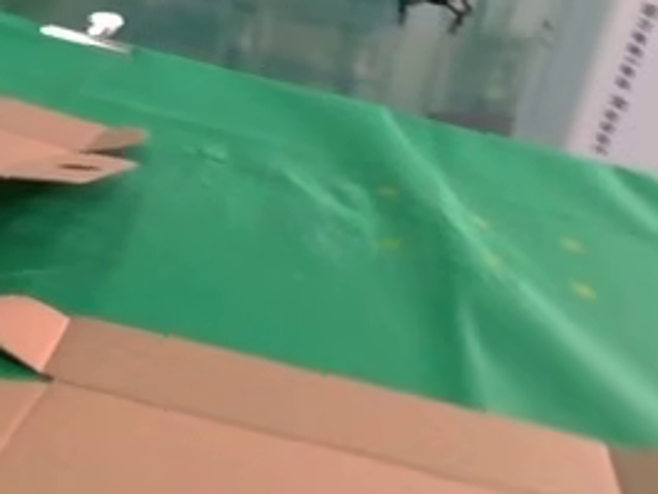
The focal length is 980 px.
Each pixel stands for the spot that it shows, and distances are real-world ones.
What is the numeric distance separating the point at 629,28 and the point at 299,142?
0.97 metres

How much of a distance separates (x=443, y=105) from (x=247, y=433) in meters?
2.20

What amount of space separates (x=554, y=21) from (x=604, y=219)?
1.03 metres

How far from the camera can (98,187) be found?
54.0 centimetres

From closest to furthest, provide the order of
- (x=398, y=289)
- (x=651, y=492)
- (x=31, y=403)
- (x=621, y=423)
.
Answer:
(x=31, y=403)
(x=651, y=492)
(x=621, y=423)
(x=398, y=289)

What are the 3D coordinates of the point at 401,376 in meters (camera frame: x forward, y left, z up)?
(0.447, -0.030, -0.056)

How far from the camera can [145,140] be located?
0.60 m

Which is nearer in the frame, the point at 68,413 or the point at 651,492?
the point at 68,413

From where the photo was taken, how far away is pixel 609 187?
712 millimetres

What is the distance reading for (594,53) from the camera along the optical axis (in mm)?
1494

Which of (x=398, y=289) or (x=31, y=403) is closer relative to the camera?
(x=31, y=403)

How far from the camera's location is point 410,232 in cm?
57.9

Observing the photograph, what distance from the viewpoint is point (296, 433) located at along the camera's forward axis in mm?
390

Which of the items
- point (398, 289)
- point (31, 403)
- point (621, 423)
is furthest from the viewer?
point (398, 289)

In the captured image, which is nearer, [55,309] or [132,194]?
[55,309]

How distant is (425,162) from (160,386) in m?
0.33

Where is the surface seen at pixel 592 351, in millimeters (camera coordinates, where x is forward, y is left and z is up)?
(510, -126, -49)

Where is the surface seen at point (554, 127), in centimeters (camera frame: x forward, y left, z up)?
(161.2, -35.5, 19.3)

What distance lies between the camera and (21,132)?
1.872 ft

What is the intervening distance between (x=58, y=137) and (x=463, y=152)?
290 millimetres

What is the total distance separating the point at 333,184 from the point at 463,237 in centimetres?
8.5

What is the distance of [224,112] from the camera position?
0.68 m

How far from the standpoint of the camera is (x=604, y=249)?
0.62 m
